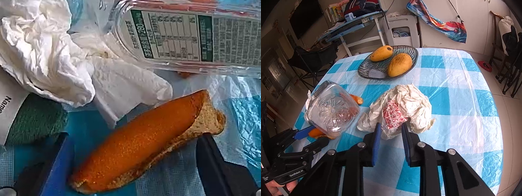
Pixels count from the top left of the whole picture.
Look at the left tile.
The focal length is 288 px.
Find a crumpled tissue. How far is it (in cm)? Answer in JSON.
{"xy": [37, 39], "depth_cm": 10.7}
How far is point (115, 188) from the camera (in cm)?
11.4
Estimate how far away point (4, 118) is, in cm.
11.0
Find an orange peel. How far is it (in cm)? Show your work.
Pixel: (149, 142)
Opposite edges: (130, 120), (155, 164)
Size in the image = sqrt((155 - 130)**2 + (164 - 120)**2) = 51 px
Real size ~ 2.1 cm
Depth = focal length * real size / size in the image = 288 * 2.1 / 51 = 11.9 cm
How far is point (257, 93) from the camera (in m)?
0.150
